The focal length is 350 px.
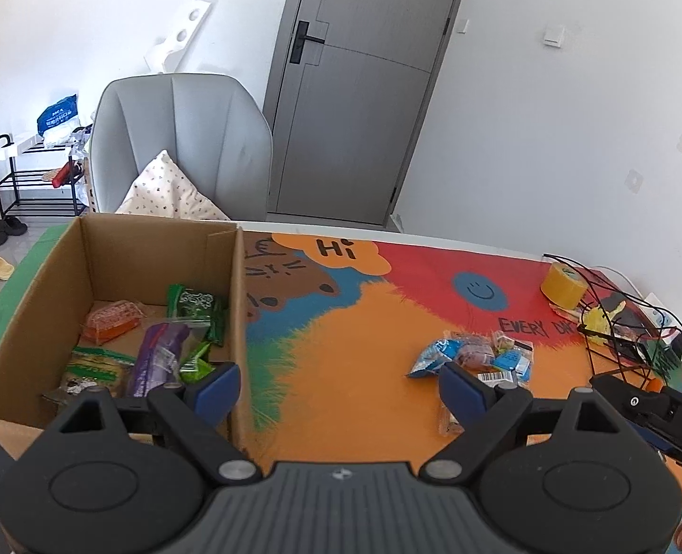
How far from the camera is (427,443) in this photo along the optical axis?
0.265 m

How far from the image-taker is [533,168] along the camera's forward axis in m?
1.026

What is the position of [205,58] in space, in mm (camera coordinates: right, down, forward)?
(-647, -1050, 1363)

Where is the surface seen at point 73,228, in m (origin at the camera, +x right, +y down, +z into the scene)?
(-0.218, -0.041, 0.225)

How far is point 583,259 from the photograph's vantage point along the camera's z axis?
82.9cm

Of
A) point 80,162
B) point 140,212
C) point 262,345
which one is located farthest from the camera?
point 80,162

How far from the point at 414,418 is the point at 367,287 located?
0.588ft

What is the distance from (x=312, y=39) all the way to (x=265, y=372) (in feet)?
5.489

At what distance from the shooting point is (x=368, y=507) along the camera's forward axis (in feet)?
0.162

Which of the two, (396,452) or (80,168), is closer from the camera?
(396,452)

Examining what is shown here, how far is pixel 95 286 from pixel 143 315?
6.0 cm

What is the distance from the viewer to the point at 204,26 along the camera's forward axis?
4.131 ft

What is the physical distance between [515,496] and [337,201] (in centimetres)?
202.4

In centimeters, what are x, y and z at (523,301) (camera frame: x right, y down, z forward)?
(28.1, 3.6, 49.0)

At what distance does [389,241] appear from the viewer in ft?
1.744

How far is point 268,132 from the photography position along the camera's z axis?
801mm

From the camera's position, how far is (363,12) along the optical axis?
1.367m

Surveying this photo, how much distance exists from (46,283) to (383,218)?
2051 millimetres

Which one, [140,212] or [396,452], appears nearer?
[396,452]

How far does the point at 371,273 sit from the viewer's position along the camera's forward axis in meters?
0.450

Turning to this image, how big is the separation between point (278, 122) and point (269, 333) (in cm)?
158.8

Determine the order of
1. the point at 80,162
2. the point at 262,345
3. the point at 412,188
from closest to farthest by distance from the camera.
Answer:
the point at 262,345, the point at 80,162, the point at 412,188

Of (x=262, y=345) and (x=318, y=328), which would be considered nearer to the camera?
(x=262, y=345)
